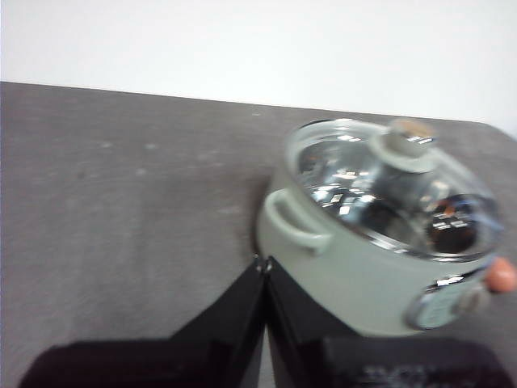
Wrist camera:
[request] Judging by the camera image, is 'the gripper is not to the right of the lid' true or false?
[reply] true
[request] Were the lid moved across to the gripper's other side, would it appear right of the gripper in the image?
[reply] no
